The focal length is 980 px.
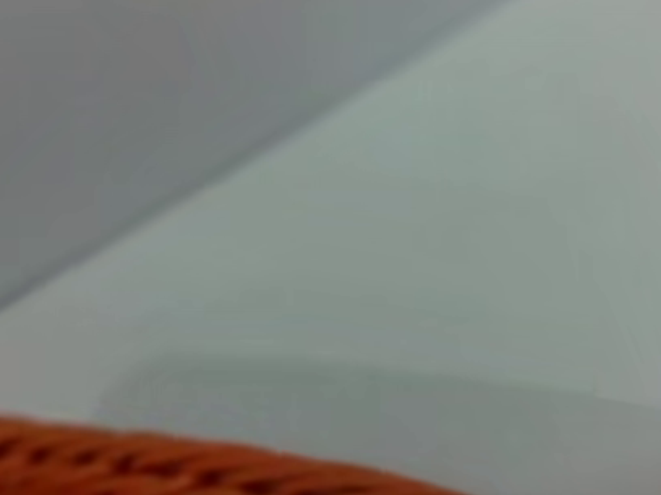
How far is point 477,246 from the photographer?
1.086 ft

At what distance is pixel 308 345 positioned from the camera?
0.36 metres

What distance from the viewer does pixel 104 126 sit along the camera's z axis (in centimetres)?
41.6

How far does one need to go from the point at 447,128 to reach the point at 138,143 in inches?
5.51

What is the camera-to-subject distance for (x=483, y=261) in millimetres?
327

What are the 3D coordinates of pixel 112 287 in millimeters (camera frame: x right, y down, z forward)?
(-96, 18, 443)

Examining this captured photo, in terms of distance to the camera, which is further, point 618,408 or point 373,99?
point 373,99

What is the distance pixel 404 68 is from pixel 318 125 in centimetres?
4.3

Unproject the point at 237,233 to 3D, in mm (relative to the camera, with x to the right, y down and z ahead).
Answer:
(-38, -6, 408)

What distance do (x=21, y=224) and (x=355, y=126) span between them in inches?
6.49

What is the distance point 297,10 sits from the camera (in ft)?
1.28

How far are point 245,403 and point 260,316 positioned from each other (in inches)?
1.38

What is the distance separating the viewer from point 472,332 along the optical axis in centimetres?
31.8

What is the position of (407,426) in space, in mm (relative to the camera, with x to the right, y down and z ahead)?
(25, 58, 317)

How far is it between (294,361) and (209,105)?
121 millimetres

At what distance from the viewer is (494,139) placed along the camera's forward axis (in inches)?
13.69

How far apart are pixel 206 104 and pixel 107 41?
48 millimetres

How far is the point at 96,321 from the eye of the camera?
1.446 feet

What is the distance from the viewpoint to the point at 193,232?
1.397 ft

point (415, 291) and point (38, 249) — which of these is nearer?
point (415, 291)

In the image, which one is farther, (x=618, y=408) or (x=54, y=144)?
(x=54, y=144)
